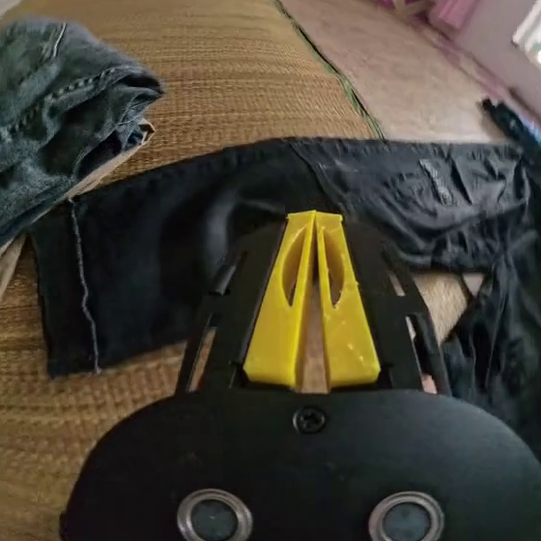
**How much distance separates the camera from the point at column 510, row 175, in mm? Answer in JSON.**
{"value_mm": 509}

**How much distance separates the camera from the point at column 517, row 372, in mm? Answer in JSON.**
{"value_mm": 297}

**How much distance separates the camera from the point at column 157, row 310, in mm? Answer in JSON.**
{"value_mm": 258}

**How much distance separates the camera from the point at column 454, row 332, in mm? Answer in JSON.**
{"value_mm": 309}

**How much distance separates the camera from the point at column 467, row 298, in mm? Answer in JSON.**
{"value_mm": 337}

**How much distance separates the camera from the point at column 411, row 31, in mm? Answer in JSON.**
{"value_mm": 1079}

